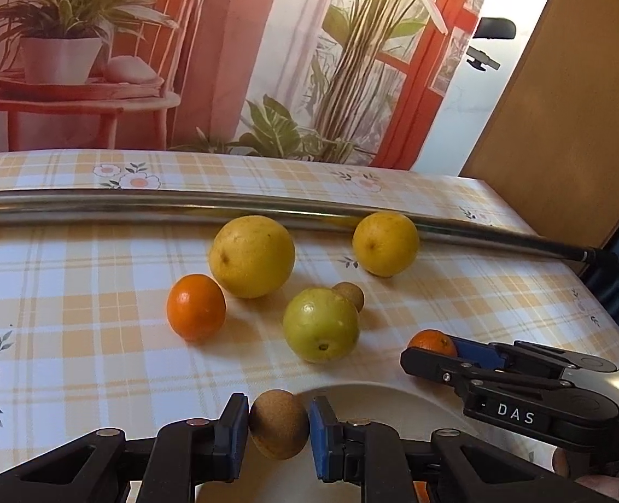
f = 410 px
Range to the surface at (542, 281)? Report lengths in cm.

47.4 centimeters.

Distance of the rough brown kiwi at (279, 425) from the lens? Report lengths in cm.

12.6 centimeters.

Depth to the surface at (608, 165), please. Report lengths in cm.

57.6 centimeters.

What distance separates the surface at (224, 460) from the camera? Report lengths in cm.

9.0 centimeters.

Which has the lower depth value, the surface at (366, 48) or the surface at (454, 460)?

The surface at (454, 460).

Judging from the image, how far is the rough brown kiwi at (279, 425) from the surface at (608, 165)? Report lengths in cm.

74.1 centimeters.

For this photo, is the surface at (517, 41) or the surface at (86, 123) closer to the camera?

The surface at (86, 123).

